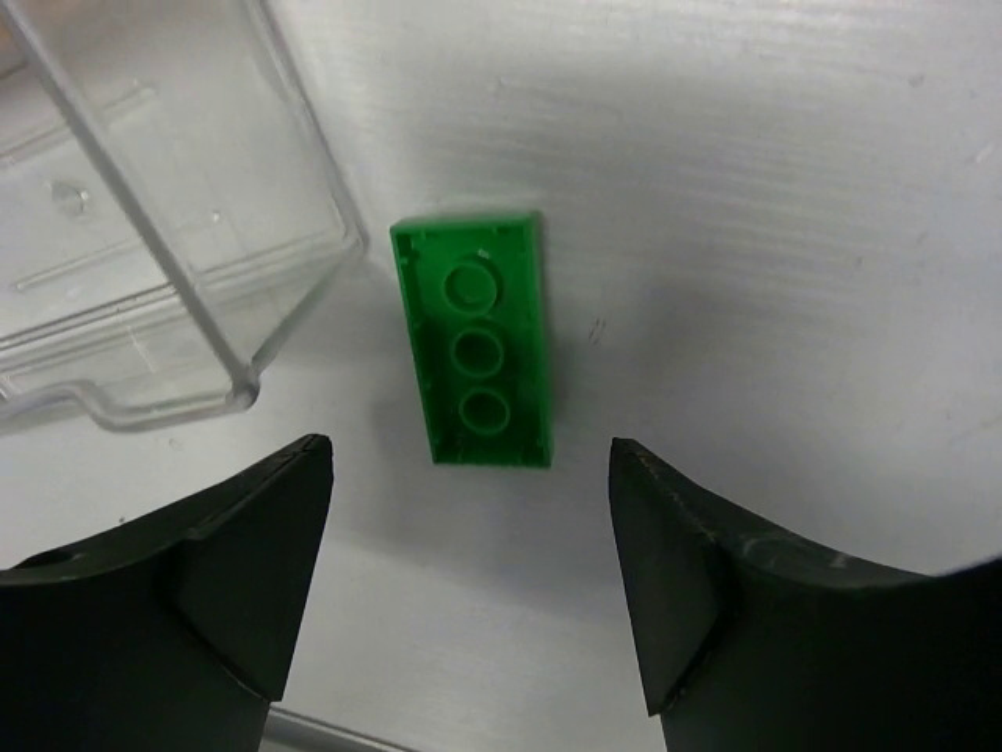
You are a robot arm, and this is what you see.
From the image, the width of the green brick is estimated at 1.2 inches.
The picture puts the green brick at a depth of 5.6 inches.
